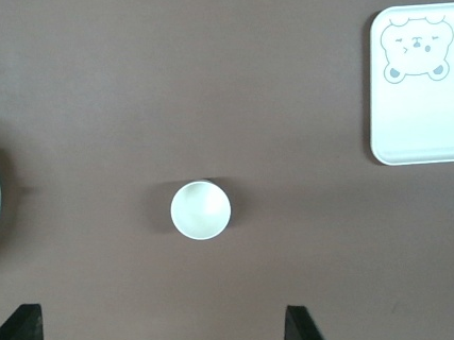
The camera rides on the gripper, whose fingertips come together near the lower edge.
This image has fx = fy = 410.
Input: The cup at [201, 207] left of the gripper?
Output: Nope
